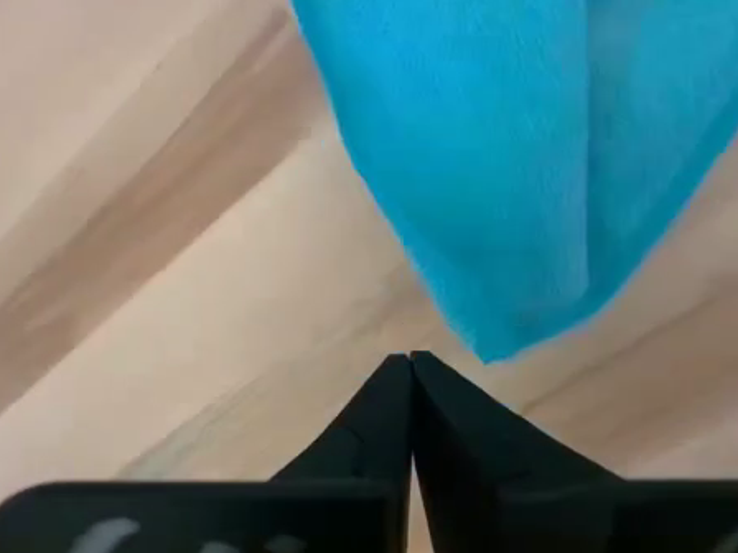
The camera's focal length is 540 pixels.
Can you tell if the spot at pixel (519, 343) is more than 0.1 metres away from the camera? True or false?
True.

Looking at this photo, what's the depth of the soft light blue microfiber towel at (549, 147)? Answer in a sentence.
The camera sees the soft light blue microfiber towel at (549, 147) at a depth of 0.127 metres.

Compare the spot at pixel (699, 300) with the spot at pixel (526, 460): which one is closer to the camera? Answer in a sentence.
Between the spot at pixel (699, 300) and the spot at pixel (526, 460), the one more in the foreground is the spot at pixel (526, 460).

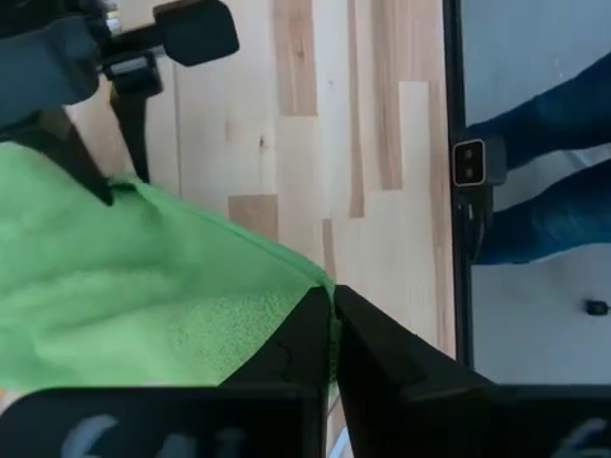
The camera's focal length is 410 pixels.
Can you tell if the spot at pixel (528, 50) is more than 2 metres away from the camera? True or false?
False.

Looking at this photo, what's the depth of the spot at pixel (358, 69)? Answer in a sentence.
The camera sees the spot at pixel (358, 69) at a depth of 0.417 metres.

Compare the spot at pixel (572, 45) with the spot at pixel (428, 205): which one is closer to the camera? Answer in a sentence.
Between the spot at pixel (572, 45) and the spot at pixel (428, 205), the one more in the foreground is the spot at pixel (428, 205).

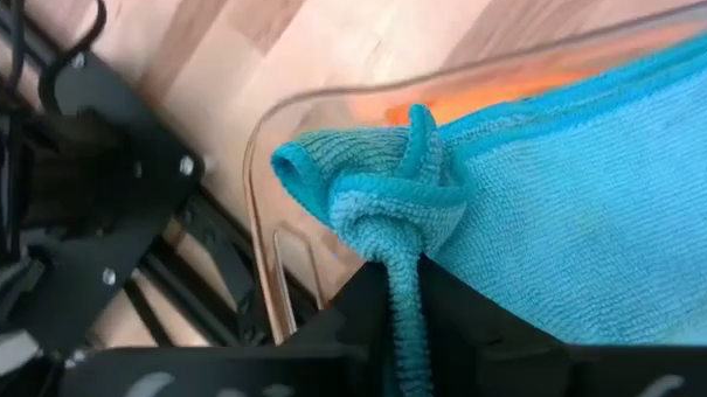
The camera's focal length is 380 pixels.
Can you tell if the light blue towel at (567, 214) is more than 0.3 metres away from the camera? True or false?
False.

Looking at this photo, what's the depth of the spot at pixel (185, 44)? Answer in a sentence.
The camera sees the spot at pixel (185, 44) at a depth of 0.263 metres.

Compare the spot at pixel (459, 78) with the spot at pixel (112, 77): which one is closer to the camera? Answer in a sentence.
Between the spot at pixel (459, 78) and the spot at pixel (112, 77), the one more in the foreground is the spot at pixel (459, 78).

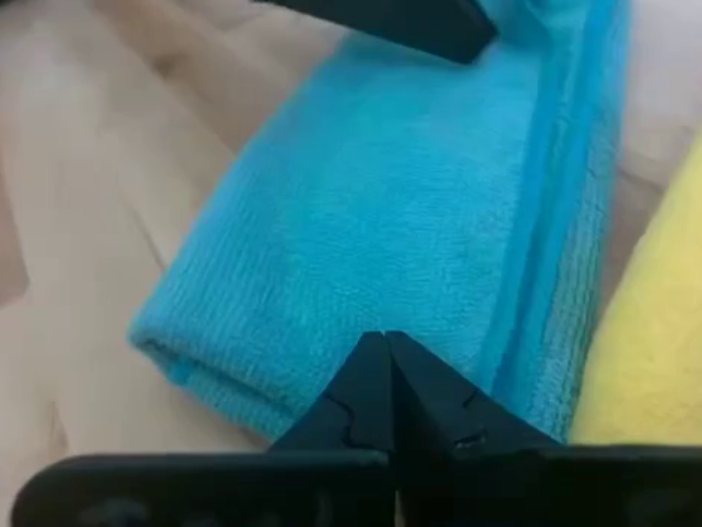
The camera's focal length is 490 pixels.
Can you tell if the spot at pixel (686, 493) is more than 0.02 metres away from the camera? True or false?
True.

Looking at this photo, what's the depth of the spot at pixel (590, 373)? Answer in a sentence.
The camera sees the spot at pixel (590, 373) at a depth of 0.103 metres.

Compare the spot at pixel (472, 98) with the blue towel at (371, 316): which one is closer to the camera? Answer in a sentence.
Between the spot at pixel (472, 98) and the blue towel at (371, 316), the one more in the foreground is the blue towel at (371, 316).

